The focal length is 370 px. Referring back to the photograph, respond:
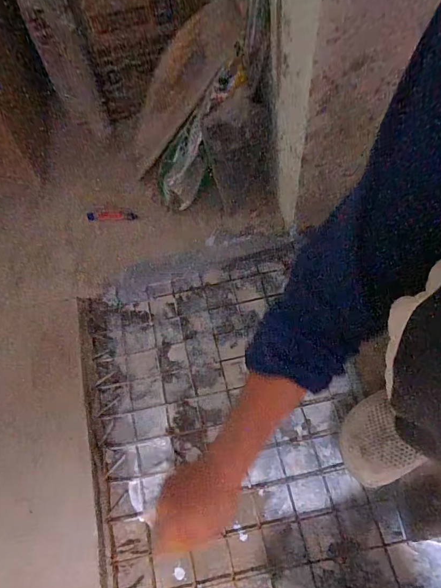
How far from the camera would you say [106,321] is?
27.61 inches

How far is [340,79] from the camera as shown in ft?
1.719

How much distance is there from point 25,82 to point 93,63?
124 millimetres

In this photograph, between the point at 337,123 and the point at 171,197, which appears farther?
the point at 171,197

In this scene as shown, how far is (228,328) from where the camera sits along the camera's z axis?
0.677 meters

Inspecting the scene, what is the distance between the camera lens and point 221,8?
68.1 cm

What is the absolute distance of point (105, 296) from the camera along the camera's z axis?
73.3 cm

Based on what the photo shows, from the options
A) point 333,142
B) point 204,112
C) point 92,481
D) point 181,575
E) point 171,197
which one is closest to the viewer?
point 181,575

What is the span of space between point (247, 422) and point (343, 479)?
170 mm

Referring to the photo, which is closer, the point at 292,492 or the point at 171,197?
the point at 292,492

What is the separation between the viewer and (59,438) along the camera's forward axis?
56.6 centimetres

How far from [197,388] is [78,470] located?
0.230 m

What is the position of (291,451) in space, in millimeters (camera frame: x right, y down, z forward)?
(112, 252, 536)

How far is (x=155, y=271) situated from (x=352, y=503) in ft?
1.744

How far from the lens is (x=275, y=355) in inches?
24.67

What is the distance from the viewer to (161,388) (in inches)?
24.25

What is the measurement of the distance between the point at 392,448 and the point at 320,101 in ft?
1.547

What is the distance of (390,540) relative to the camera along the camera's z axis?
0.452 m

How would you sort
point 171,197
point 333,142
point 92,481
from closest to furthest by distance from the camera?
point 92,481, point 333,142, point 171,197

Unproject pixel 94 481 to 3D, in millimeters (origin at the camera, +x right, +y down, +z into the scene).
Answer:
(-199, 298, 529)

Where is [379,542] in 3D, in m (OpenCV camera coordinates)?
(0.226, 0.354, 0.452)

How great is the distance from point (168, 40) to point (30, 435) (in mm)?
691

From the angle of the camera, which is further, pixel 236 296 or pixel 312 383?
pixel 236 296
